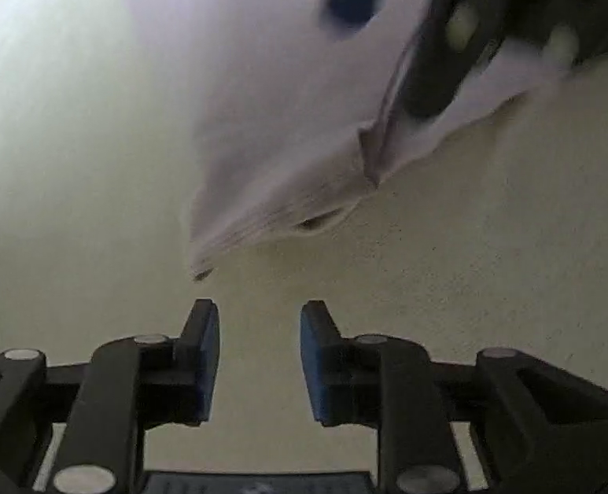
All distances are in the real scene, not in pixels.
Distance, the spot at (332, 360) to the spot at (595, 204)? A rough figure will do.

Straight line: 5 inches.

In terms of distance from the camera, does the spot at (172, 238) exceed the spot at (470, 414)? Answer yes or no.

Yes

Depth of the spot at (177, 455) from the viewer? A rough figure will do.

The depth is 10 inches.

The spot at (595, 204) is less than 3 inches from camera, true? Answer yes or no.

No

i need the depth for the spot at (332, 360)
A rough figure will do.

4 inches from the camera.

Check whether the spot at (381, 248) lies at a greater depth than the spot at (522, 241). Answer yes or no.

Yes

